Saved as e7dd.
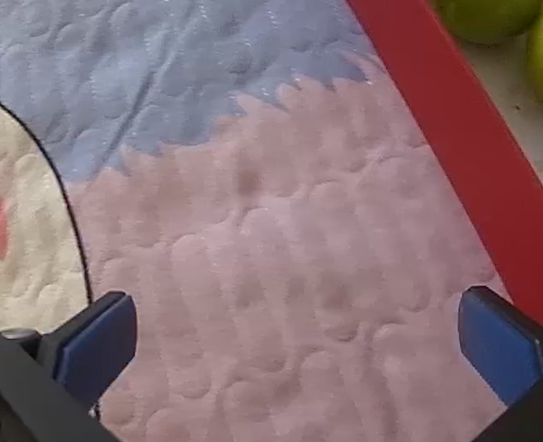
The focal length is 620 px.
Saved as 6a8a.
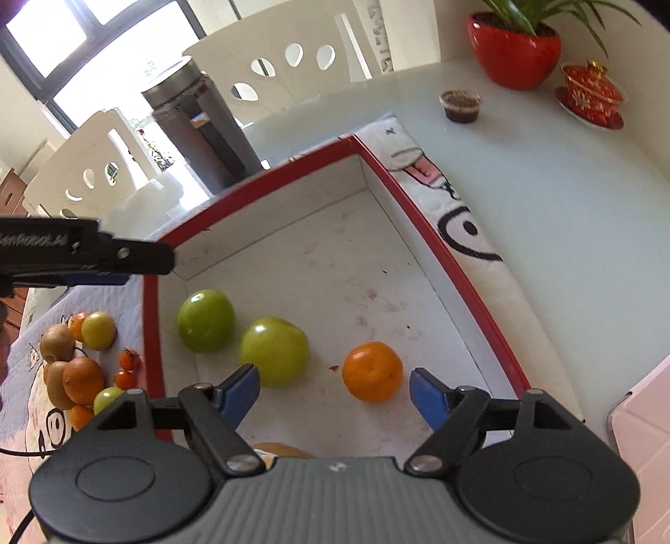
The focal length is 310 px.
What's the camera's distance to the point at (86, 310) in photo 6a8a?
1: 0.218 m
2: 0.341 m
2
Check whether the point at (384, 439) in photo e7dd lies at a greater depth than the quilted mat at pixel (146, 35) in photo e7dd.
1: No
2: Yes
1
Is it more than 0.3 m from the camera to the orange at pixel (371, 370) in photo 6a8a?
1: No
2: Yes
1
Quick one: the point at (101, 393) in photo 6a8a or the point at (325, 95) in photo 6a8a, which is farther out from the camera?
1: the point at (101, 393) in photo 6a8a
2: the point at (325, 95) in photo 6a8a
2
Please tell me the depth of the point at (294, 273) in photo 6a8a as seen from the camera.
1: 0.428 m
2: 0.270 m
2
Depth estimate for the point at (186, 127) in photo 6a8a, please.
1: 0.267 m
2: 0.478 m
1
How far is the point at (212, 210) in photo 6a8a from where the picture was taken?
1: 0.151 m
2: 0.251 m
2
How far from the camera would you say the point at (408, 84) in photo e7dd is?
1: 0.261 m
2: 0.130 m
1
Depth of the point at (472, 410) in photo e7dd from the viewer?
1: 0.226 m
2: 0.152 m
1
